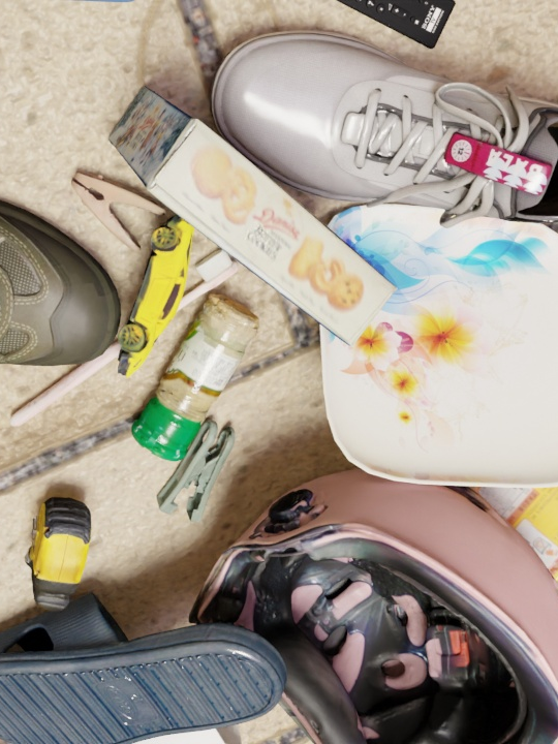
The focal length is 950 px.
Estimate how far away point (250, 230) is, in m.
0.509
